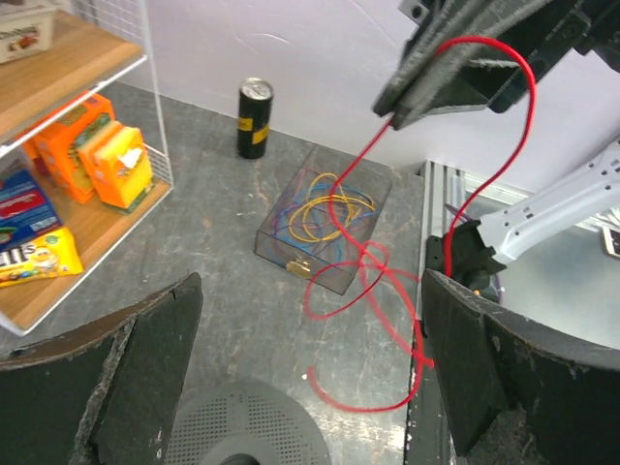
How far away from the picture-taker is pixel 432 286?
0.448ft

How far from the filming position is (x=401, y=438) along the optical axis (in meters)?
0.503

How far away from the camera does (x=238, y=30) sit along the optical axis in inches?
27.22

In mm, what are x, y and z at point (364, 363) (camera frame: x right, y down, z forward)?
(71, 189, 550)

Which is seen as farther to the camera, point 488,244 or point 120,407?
point 488,244

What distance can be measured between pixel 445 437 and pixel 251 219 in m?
0.438

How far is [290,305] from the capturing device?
577 mm

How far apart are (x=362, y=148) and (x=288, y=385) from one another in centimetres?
53.5

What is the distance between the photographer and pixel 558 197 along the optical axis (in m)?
0.463

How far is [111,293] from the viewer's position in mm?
532

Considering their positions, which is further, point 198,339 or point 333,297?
point 333,297

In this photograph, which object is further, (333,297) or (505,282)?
(505,282)

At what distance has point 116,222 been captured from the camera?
1.908 ft

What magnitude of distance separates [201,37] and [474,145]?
0.582 metres

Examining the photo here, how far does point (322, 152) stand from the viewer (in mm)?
781

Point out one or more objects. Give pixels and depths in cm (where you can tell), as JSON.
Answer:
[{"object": "black can", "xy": [254, 116], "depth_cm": 63.6}, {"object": "clear box", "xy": [325, 230]}, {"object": "red cable", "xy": [365, 293]}]

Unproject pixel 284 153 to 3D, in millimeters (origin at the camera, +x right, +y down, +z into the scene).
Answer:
(-63, -159, 757)

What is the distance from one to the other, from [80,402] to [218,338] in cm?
47.7
